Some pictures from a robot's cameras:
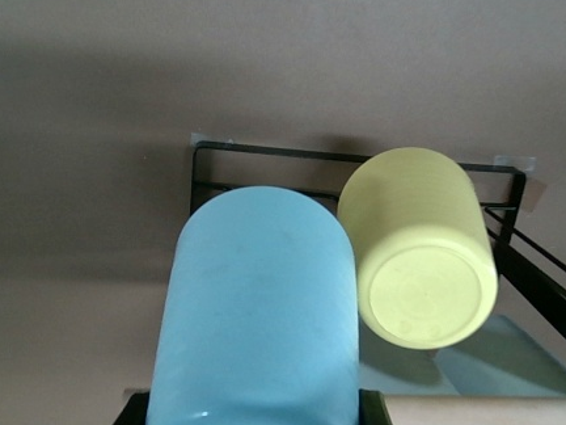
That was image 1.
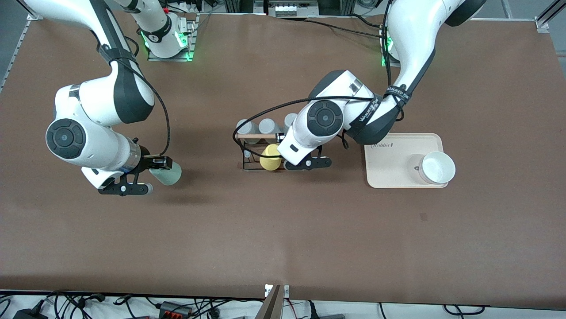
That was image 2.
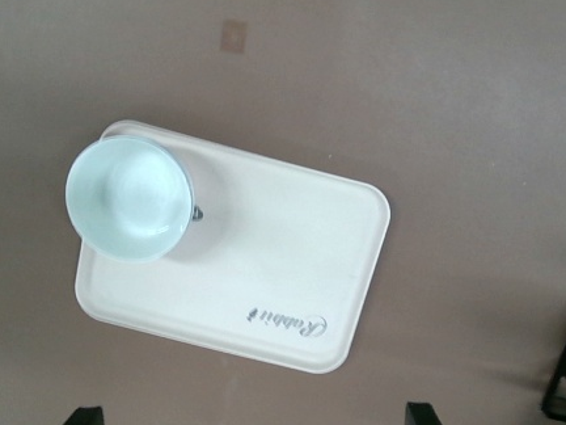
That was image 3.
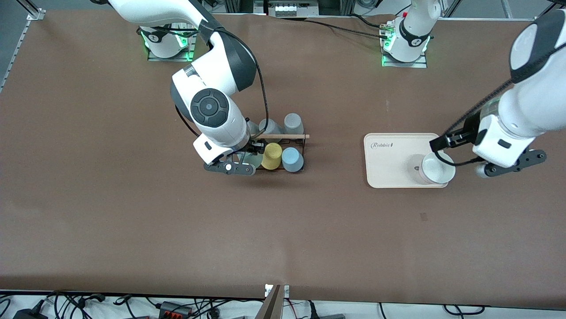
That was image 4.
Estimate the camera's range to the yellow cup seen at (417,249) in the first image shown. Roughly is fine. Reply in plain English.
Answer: From where the picture was taken, the yellow cup seen at (417,249) in the first image shown is about 21 cm away.
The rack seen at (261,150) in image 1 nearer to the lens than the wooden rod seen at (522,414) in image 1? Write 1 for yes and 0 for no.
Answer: 0
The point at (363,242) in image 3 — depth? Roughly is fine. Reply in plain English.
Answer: The point at (363,242) in image 3 is at a depth of 54 cm.
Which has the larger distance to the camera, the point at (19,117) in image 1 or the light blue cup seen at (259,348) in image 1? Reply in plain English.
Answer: Of the point at (19,117) in image 1 and the light blue cup seen at (259,348) in image 1, the camera is farther from the point at (19,117) in image 1.
